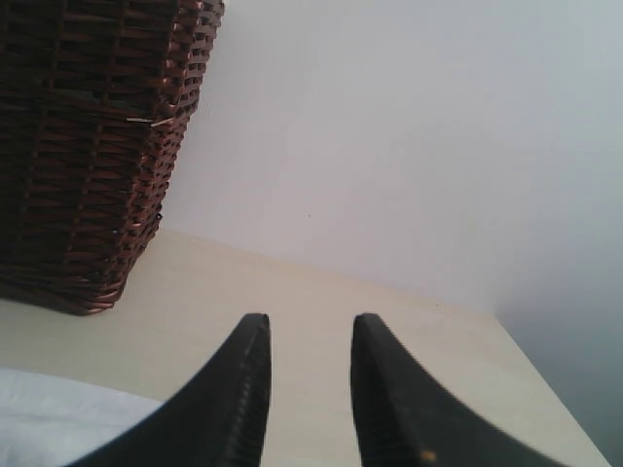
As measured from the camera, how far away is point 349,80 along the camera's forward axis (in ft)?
2.027

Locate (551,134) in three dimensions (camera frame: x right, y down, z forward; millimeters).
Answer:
(328, -109, 657)

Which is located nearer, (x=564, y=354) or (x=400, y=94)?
(x=400, y=94)

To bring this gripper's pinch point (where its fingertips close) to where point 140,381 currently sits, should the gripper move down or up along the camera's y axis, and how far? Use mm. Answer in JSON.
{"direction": "down", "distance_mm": 108}

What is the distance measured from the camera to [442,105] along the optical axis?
2.085ft

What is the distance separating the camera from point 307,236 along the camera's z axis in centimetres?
69.8

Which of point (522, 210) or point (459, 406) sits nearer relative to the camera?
point (459, 406)

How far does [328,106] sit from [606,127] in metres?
0.380

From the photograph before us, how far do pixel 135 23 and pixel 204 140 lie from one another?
0.270 meters

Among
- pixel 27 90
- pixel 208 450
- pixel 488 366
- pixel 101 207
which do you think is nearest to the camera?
pixel 208 450

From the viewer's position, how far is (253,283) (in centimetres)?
61.7

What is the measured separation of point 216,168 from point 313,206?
0.475 ft

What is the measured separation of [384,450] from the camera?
0.272 feet

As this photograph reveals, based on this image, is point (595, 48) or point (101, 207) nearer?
point (101, 207)

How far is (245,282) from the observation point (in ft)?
2.013

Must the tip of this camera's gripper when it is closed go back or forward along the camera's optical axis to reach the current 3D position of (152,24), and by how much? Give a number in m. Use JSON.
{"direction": "forward", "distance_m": 0.255}

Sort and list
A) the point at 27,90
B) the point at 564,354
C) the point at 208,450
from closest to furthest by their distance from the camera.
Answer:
the point at 208,450, the point at 27,90, the point at 564,354

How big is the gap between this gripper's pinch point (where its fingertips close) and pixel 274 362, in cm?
38.4

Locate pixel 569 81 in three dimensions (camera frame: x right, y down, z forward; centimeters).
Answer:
(33.9, -17.4, 63.2)

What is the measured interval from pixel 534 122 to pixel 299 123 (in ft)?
1.038

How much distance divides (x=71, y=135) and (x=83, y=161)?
0.079 feet

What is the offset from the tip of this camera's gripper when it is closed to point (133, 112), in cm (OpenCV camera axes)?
(-14.6, -11.7, 28.1)

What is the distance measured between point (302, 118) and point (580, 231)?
443 millimetres

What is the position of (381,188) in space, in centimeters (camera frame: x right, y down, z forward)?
(10.0, -3.7, 67.5)

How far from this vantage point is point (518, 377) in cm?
61.4

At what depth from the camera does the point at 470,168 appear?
2.198ft

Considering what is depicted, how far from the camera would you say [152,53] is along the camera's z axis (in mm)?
384
